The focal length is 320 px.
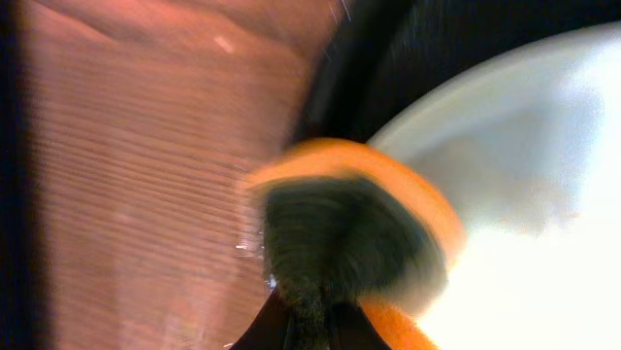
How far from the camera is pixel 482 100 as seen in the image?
0.341 ft

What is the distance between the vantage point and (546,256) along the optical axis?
11.0cm

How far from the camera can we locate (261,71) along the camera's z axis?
12.1 cm

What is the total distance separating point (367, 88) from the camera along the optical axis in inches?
4.52

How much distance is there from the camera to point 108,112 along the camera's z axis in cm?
13.8

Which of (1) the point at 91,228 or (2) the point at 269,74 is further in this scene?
(1) the point at 91,228

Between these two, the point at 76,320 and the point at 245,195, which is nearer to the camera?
the point at 245,195

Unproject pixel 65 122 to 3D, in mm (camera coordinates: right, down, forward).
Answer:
(-115, -25, 144)

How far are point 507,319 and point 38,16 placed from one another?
23.1 centimetres

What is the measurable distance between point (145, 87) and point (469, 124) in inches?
5.06

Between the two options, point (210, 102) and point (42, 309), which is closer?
point (210, 102)

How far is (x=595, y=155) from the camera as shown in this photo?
0.101 m

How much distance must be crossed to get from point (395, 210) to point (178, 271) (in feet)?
0.333

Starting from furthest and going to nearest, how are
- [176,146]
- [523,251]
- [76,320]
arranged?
[76,320]
[176,146]
[523,251]

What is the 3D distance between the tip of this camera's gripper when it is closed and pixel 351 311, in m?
0.030

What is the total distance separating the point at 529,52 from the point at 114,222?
0.589ft

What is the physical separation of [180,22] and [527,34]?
4.92 inches

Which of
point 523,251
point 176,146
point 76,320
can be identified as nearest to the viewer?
point 523,251

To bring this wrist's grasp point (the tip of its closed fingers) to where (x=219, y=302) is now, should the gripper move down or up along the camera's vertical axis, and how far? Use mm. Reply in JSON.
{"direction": "down", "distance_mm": 24}

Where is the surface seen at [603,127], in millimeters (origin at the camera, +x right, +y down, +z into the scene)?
(91, -15, 98)

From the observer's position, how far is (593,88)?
9.6 cm

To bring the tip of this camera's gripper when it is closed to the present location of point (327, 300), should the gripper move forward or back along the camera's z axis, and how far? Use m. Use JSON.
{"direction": "back", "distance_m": 0.022}

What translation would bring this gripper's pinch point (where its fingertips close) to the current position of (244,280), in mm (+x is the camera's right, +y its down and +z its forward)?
(-29, 12, 42)

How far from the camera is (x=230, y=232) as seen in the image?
135 millimetres

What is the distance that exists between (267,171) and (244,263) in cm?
4.3

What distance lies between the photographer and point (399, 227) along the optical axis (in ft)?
0.370

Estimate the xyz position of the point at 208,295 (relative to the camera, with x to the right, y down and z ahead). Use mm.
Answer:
(-48, 54, 142)
